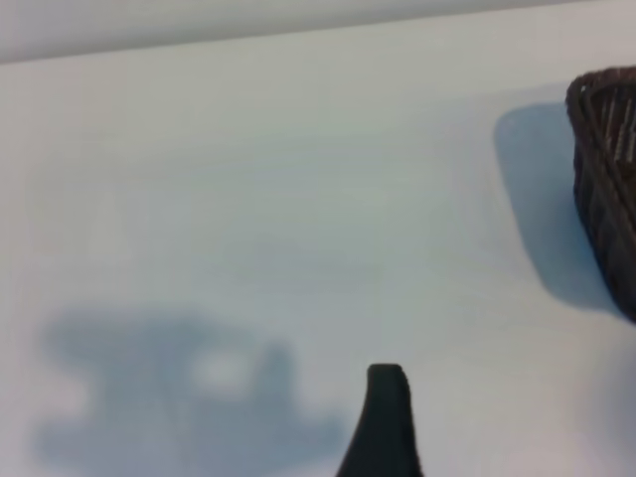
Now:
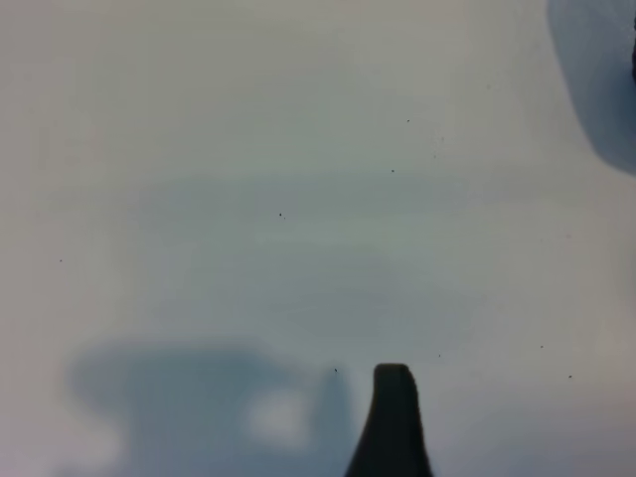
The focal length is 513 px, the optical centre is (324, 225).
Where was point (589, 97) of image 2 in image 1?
[536, 227]
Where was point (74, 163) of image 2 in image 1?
[59, 329]
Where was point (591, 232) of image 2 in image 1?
[542, 370]
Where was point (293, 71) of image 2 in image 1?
[262, 214]
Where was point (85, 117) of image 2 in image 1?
[67, 278]
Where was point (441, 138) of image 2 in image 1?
[403, 279]
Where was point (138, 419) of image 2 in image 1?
out of view
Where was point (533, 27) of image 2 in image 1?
[482, 153]
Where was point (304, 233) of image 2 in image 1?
[281, 390]
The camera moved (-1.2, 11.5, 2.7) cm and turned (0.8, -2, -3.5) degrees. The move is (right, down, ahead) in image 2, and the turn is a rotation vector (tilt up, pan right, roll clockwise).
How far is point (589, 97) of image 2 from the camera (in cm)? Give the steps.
Match in image 1: (536, 227)
Lens distortion: small
With the camera's turn undone = (536, 227) rotated by (-0.8, 2, 3.5) degrees = (557, 248)
Parallax in y = 248 - 97 = 151 px
Pixels from centre = 248 - 225 = 23 px
Depth = (focal length * move down - pixels from centre * move ahead) / parallax = (513 * 11.5 - 23 * 2.7) / 151 = (5899.5 - 62.1) / 151 = 5837.4 / 151 = 38.7 cm
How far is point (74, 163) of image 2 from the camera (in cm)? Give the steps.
Match in image 1: (59, 329)
Lens distortion: small
With the camera's turn undone = (59, 329) rotated by (-0.8, 2, 3.5) degrees = (75, 319)
Parallax in y = 319 - 163 = 156 px
Pixels from centre = 319 - 225 = 94 px
Depth = (focal length * move down - pixels from centre * move ahead) / parallax = (513 * 11.5 - 94 * 2.7) / 156 = (5899.5 - 253.8) / 156 = 5645.7 / 156 = 36.2 cm
